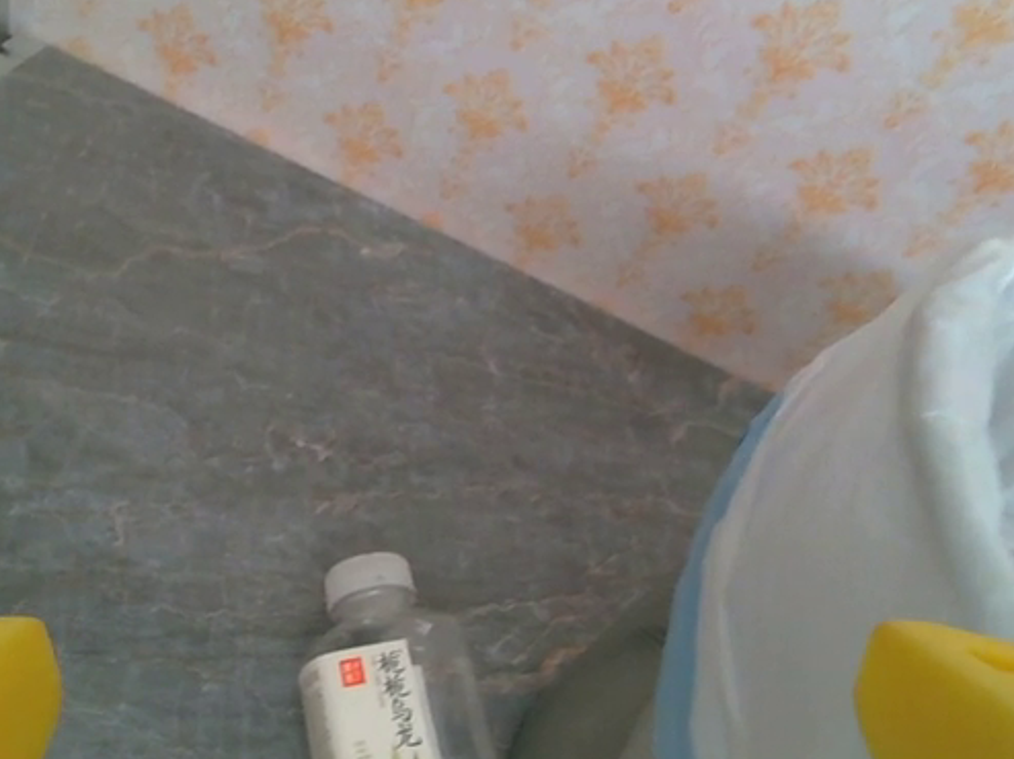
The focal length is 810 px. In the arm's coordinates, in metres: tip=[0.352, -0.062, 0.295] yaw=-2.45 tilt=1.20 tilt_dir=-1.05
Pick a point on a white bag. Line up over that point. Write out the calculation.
White bag: at (928, 481)
Going straight down, the gripper lands: below the image
Gap right in the image ≈ 0.107 m
Gap up in the image ≈ 0.054 m
Image right, in the arm's axes = (cos(yaw), sin(yaw)) = (cos(-2.45), sin(-2.45)) = (-0.770, -0.638)
Image up, in the arm's axes = (-sin(yaw), cos(yaw)) = (0.638, -0.770)
Move = gap right × image right + gap up × image up = 0.107 × (-0.770, -0.638) + 0.054 × (0.638, -0.770) = (-0.048, -0.110) m
Target = tip + move = (0.352, -0.062) + (-0.048, -0.110) = (0.304, -0.172) m
Distance to move = √((-0.048)² + (-0.110)²) = 0.120 m
Lined up before moving (within 0.02 m)? 0.120 ≥ 0.02, so no
